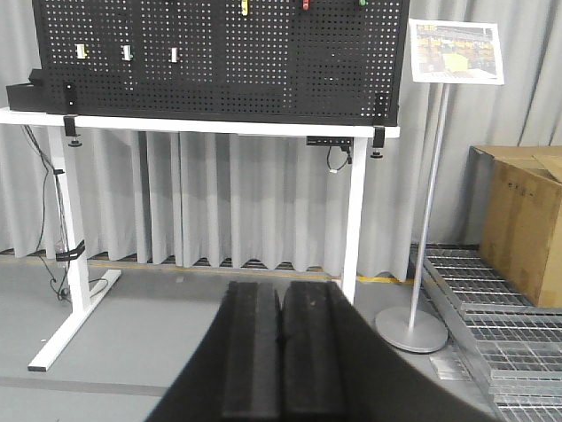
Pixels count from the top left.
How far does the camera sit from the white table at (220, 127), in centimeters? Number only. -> 123.7
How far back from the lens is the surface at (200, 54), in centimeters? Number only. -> 119.0
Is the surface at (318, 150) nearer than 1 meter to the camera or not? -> nope
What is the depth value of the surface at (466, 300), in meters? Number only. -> 1.654
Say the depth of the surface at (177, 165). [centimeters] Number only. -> 200.6
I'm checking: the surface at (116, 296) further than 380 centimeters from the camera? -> nope
